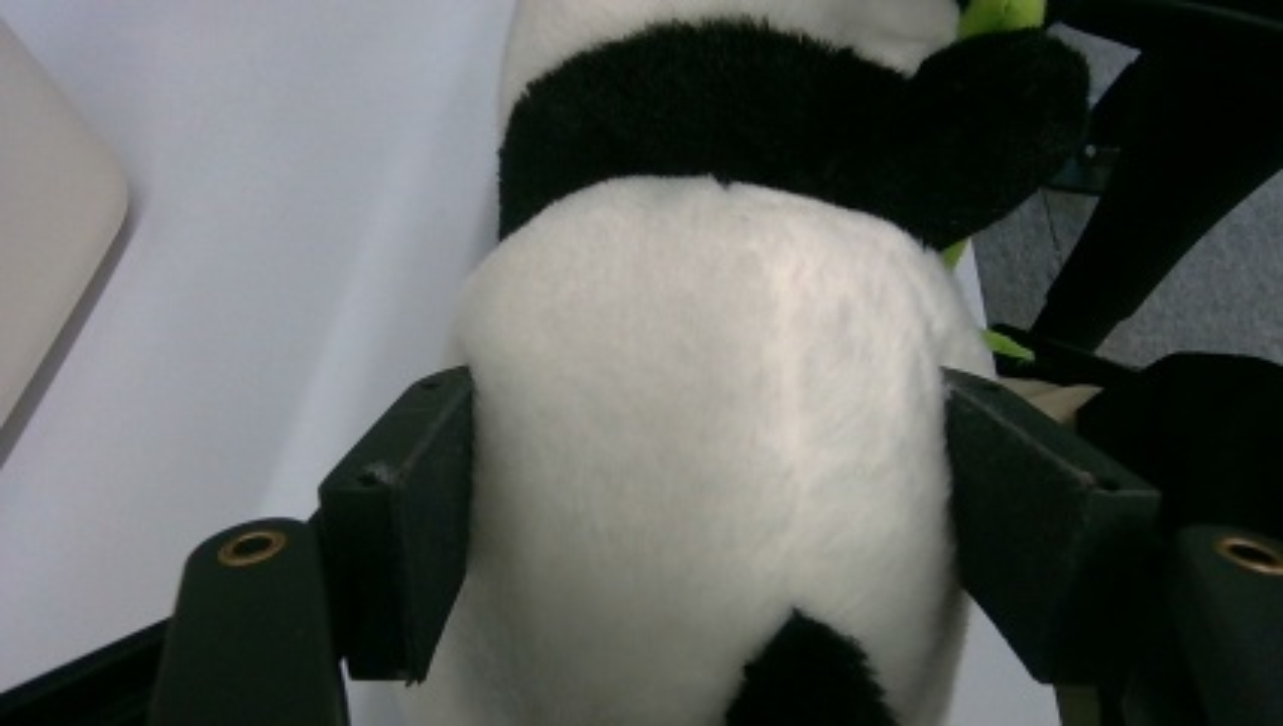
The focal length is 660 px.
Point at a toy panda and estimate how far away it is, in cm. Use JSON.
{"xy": [764, 143], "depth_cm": 11.9}
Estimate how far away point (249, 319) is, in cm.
23.3
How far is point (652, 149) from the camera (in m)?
0.114
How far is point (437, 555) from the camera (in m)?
0.078
